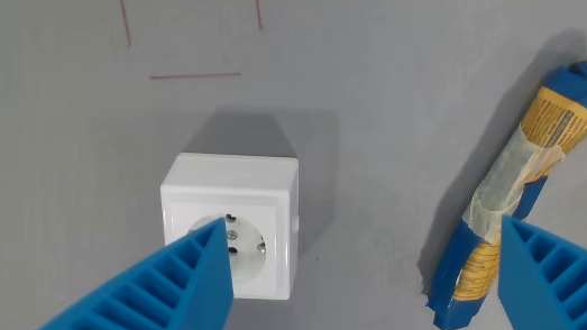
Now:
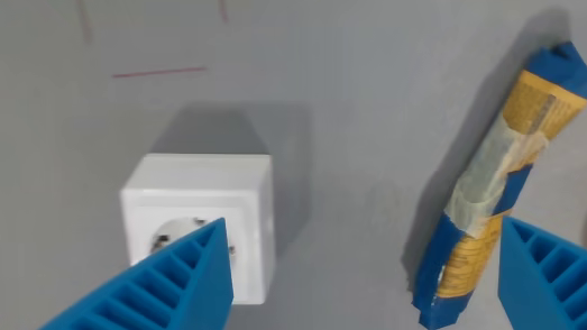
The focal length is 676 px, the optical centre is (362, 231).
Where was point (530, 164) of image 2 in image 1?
[545, 176]
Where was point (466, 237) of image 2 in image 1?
[483, 243]
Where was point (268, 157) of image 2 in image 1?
[297, 161]
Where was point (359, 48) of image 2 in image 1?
[388, 61]
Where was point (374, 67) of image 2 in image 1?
[401, 79]
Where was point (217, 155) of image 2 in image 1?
[247, 157]
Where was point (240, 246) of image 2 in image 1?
[271, 243]
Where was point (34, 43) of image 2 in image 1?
[80, 44]
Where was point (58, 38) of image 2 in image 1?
[104, 40]
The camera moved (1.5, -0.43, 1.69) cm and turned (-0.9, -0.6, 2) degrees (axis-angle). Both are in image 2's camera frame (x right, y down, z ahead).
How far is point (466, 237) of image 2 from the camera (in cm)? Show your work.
Match in image 1: (483, 243)
Lens distortion: small
Corrected for the turn = (483, 243) rotated by (0.9, 0.6, -2) degrees = (490, 228)
Disparity in x = 490 - 466 = 24 px
Pixels from centre = 490 - 362 = 128 px
Depth = (focal length × move right - pixels from centre × move ahead) / disparity = (676 × 1.5 - 128 × 1.69) / 24 = (1014 - 216.32) / 24 = 797.68 / 24 = 33.2 cm
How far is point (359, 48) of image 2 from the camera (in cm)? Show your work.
Match in image 1: (388, 61)
Lens distortion: small
Corrected for the turn = (388, 61) rotated by (0.9, 0.6, -2) degrees = (389, 49)
Disparity in x = 389 - 359 = 30 px
Pixels from centre = 389 - 362 = 27 px
Depth = (focal length × move right - pixels from centre × move ahead) / disparity = (676 × 1.5 - 27 × 1.69) / 30 = (1014 - 45.63) / 30 = 968.37 / 30 = 32.3 cm
